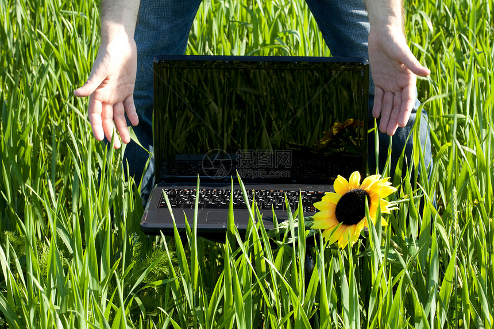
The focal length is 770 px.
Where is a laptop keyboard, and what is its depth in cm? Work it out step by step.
Position in the image: (238, 198)
Endpoints: (160, 198), (320, 200)
Apparent span = √((320 − 160)² + (200 − 198)²) = 160 px
Physical span ≈ 25.3 cm
Distance = focal length × physical span ÷ apparent span = 770 × 25.3 ÷ 160 = 121.8 cm
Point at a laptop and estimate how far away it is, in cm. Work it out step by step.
Position in the image: (253, 136)
Endpoints: (154, 170), (366, 96)
Apparent span = √((366 − 154)² + (170 − 96)²) = 225 px
Physical span ≈ 37.5 cm
Distance = focal length × physical span ÷ apparent span = 770 × 37.5 ÷ 225 = 128.3 cm
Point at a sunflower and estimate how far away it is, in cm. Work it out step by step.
Position in the image: (351, 207)
Endpoints: (322, 232), (388, 178)
Apparent span = √((388 − 322)² + (232 − 178)²) = 85 px
Physical span ≈ 11.3 cm
Distance = focal length × physical span ÷ apparent span = 770 × 11.3 ÷ 85 = 102.4 cm
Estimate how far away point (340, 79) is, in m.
1.251
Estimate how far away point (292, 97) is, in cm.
127.4
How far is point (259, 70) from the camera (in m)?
1.269
